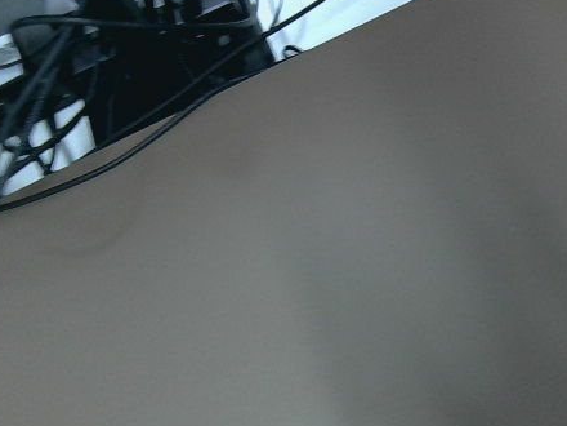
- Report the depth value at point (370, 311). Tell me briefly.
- Point (370, 311) sits 38.8 centimetres from the camera.
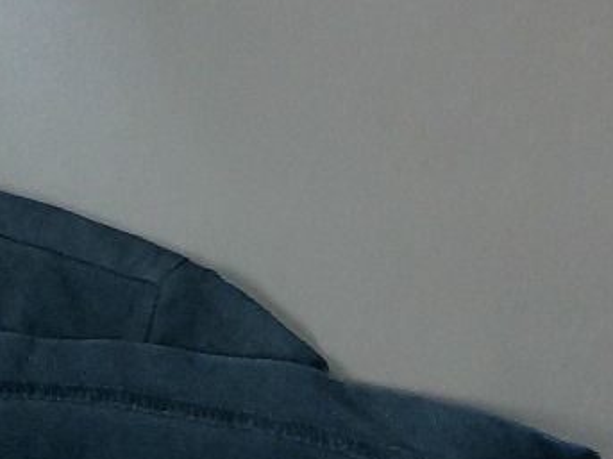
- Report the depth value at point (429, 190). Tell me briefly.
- Point (429, 190) sits 27.2 centimetres from the camera.
